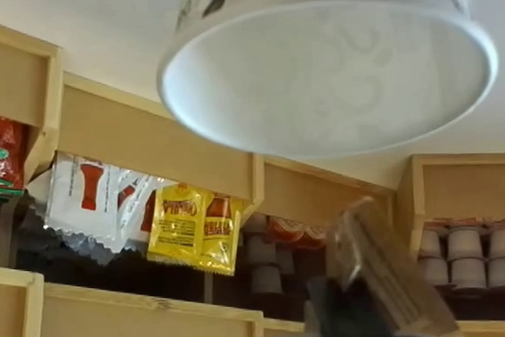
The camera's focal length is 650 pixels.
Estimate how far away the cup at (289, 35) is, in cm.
15.5
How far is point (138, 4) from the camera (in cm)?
32.6
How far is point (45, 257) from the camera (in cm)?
42.9
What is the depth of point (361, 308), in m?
0.146
